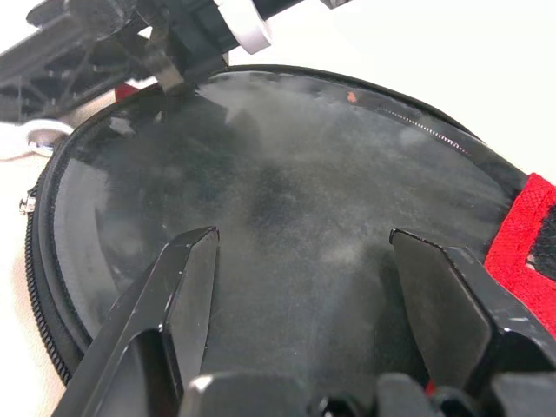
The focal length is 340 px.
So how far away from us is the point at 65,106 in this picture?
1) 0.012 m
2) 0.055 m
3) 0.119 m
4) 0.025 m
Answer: 3
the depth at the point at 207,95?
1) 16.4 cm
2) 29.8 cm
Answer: 1
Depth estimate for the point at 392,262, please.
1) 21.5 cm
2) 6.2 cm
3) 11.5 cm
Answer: 3
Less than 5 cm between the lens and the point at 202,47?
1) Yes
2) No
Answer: 2
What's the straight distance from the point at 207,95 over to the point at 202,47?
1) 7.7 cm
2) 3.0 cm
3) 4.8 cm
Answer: 3
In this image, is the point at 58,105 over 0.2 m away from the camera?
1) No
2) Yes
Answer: 1
